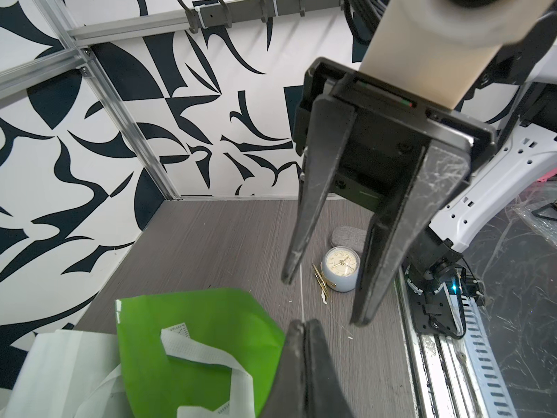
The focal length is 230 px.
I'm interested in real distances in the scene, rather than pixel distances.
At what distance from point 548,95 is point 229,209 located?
2.351 ft

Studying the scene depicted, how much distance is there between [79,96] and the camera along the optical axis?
62.5 centimetres

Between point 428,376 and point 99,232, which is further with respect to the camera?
point 99,232

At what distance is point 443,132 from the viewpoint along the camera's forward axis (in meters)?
0.112

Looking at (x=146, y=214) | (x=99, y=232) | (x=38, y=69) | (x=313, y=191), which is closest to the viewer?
(x=313, y=191)

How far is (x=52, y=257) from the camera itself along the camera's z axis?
57.8 centimetres

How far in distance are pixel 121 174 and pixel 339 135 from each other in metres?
0.792

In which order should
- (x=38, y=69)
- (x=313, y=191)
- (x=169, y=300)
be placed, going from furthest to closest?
(x=38, y=69) > (x=169, y=300) > (x=313, y=191)

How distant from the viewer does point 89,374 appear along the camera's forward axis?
0.277 metres

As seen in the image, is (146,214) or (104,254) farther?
(146,214)

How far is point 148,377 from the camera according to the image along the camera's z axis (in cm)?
24.8

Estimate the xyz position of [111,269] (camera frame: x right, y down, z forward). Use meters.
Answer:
(-0.460, 0.155, 0.706)

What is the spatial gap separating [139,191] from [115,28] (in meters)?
0.413

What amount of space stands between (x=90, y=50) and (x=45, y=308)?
1.861 ft

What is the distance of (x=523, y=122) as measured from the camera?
29.5 centimetres

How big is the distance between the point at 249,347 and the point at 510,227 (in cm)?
62.6

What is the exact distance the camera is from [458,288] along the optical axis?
1.434 ft

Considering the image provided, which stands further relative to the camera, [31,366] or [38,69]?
[38,69]

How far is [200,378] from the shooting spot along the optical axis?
263 mm

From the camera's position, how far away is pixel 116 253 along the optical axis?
721mm

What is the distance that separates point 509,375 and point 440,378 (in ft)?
0.349

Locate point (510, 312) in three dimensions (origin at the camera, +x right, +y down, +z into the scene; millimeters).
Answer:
(429, 181, 398)

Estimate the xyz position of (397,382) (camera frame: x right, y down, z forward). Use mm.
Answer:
(199, 268, 378)
